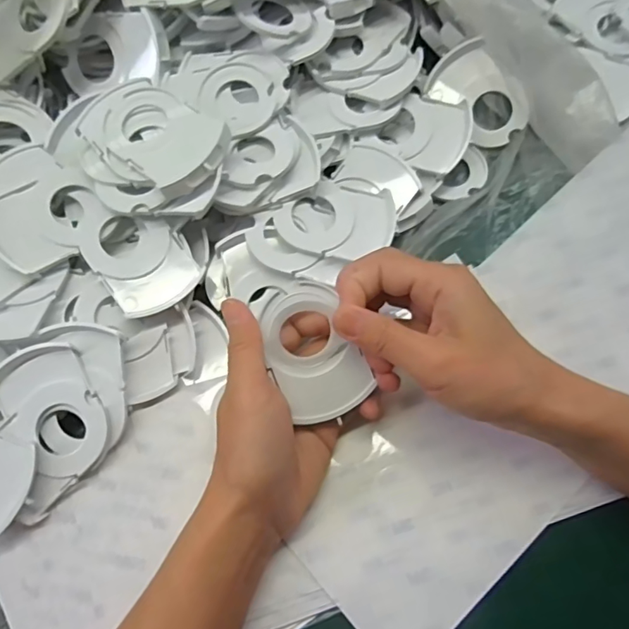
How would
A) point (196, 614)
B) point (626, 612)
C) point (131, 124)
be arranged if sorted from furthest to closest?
point (131, 124)
point (626, 612)
point (196, 614)

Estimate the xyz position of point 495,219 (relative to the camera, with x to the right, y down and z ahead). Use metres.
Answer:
(0.129, -0.067, 0.364)

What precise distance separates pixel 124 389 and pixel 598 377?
0.970ft

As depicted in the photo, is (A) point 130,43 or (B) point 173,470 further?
(A) point 130,43

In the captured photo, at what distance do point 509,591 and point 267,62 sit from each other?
37.2cm

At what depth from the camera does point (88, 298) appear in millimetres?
309

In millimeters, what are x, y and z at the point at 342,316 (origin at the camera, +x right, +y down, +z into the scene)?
(14, 2, 261)

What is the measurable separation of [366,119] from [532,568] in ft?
1.029

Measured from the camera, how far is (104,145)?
0.322 meters

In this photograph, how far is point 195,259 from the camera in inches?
13.21

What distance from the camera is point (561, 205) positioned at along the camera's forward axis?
1.106 feet

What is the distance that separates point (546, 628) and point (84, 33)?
479 mm

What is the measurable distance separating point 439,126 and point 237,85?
145 mm

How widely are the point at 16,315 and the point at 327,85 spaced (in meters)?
0.264

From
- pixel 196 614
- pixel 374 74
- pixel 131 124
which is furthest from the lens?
pixel 374 74

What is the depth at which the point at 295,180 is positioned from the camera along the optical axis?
340 millimetres

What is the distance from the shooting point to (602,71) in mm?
392

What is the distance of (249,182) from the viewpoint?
33.0cm

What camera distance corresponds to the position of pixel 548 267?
1.092 feet

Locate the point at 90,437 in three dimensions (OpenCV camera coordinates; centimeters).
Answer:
(-13.1, 7.3, 28.9)

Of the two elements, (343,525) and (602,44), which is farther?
(602,44)

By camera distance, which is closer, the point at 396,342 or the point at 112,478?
the point at 396,342

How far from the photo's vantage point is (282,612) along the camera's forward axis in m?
0.267
